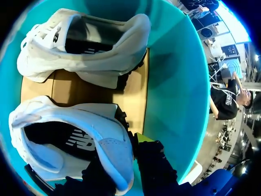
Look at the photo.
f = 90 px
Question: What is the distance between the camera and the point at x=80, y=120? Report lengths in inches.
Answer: approx. 2.9 inches

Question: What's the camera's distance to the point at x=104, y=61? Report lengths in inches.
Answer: approx. 3.1 inches

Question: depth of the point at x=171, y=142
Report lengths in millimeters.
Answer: approx. 104 millimeters

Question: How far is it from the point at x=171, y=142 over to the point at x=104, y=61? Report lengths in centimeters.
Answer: approx. 13.4 centimeters

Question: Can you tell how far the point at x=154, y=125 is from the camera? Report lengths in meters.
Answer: approx. 0.152 meters

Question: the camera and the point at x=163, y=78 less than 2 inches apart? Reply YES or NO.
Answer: NO

